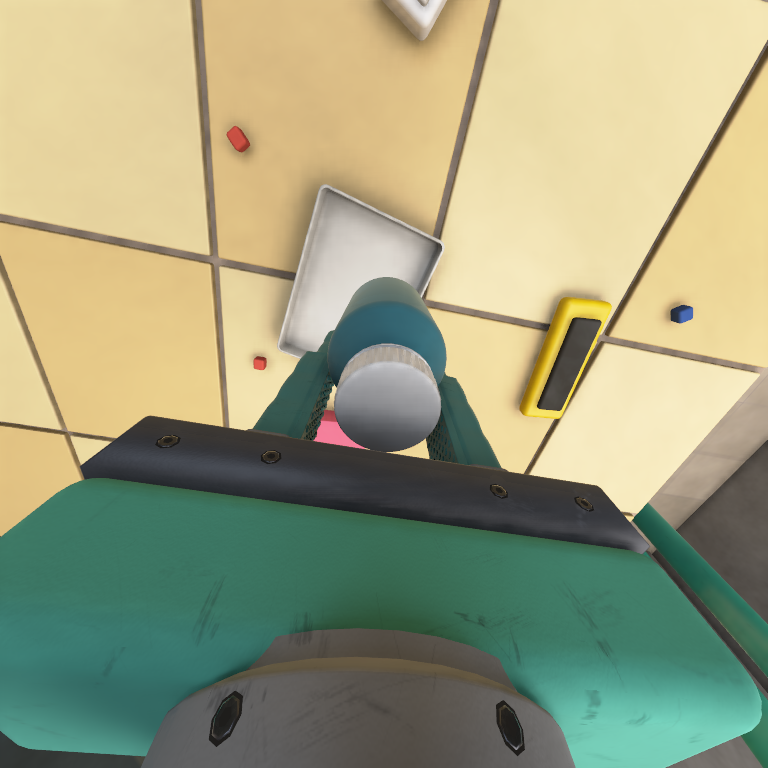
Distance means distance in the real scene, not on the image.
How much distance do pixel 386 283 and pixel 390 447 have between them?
0.346 feet

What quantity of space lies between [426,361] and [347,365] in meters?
0.033

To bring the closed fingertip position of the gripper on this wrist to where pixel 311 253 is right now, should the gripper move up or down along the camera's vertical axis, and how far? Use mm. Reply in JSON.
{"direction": "up", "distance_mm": 130}

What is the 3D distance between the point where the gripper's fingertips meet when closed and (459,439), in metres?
0.109

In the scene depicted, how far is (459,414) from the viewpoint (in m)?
0.127

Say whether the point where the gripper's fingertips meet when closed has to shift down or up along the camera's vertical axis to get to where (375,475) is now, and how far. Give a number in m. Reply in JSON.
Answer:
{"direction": "down", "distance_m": 0.044}

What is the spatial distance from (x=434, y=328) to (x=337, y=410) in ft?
0.192

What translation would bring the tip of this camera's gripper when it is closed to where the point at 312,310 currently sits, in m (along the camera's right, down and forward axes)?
(-0.088, -0.072, 0.157)

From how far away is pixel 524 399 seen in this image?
16.36 inches

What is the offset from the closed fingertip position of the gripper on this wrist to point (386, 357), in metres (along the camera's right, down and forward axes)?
(0.003, 0.012, -0.112)

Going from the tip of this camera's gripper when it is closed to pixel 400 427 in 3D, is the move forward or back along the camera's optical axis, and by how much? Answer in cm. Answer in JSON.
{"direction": "back", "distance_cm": 10.3}

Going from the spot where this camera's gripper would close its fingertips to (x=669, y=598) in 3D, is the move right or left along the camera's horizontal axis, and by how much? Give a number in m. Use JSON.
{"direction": "right", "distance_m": 0.059}

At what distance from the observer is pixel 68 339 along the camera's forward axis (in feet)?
1.269

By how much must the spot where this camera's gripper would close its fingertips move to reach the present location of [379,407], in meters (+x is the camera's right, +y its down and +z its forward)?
(0.001, 0.029, -0.107)

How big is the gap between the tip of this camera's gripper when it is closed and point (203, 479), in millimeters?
156

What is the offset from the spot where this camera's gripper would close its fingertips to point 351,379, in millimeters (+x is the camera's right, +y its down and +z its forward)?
(-8, 19, -112)

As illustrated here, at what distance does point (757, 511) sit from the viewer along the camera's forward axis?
4.680ft

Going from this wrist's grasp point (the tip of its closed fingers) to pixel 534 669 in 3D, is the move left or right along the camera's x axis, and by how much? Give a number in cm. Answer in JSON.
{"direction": "right", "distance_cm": 2.5}

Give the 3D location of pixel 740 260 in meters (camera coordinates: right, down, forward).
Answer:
(0.420, -0.146, 0.340)

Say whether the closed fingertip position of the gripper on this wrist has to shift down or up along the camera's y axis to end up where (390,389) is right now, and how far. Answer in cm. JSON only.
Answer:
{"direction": "down", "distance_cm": 2.3}
